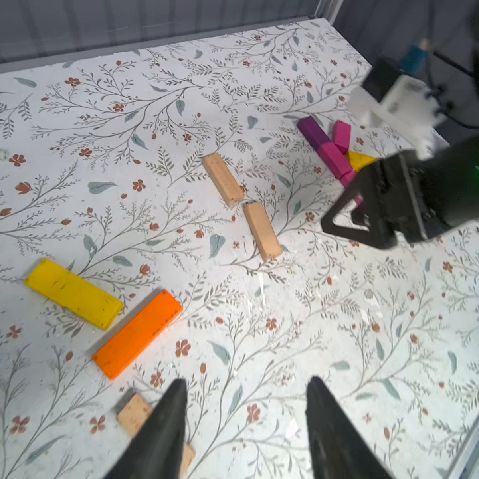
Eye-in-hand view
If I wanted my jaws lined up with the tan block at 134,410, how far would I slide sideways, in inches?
3.8 to the left
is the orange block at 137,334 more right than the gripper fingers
no
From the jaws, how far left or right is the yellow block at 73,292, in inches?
6.6 to the left
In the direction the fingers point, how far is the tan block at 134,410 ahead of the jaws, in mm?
87
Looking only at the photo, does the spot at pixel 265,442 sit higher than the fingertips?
no
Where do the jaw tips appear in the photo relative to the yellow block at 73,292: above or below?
below
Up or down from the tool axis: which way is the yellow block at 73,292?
down
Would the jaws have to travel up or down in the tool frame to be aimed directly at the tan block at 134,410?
down
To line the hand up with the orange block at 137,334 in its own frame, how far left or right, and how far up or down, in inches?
4.1 to the left, then 4.4 down
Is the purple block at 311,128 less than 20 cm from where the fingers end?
no
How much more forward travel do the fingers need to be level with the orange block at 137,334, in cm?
13.5
